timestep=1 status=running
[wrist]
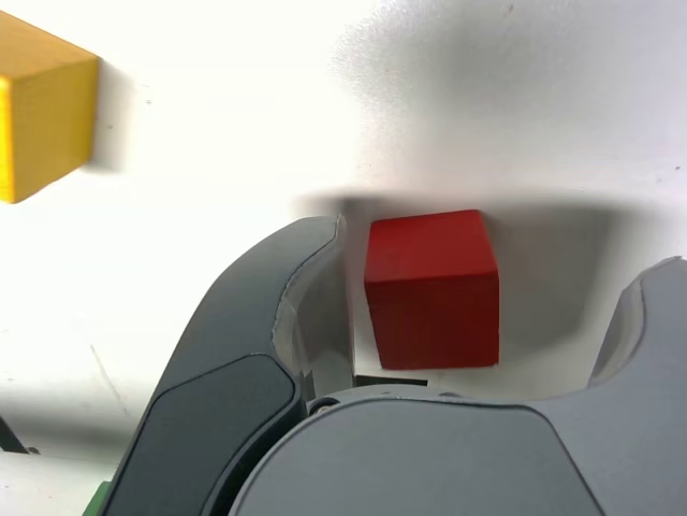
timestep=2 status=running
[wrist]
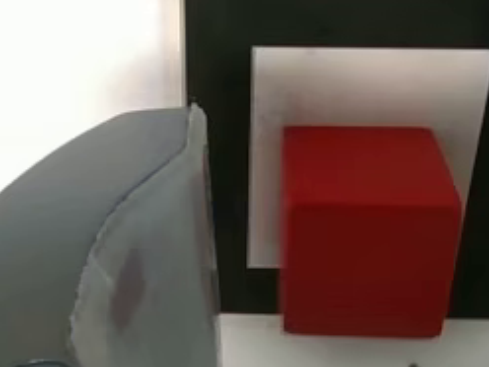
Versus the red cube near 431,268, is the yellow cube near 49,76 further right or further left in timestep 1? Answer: left
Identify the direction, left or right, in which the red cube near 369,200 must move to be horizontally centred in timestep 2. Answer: left
